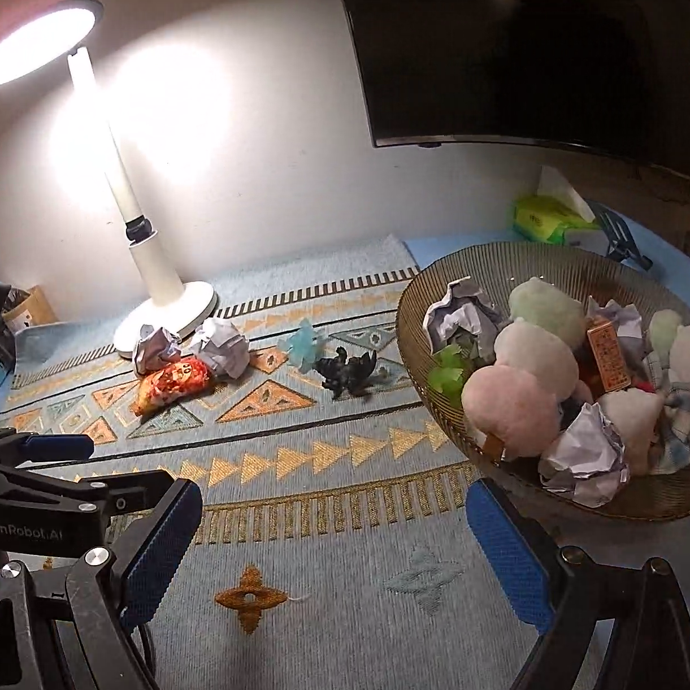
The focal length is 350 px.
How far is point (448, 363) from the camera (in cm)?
20.1
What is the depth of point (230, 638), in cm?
15.5
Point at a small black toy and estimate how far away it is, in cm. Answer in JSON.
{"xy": [338, 373], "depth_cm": 27.8}
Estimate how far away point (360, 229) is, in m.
0.466
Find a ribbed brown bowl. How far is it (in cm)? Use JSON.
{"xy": [498, 266], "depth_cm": 27.1}
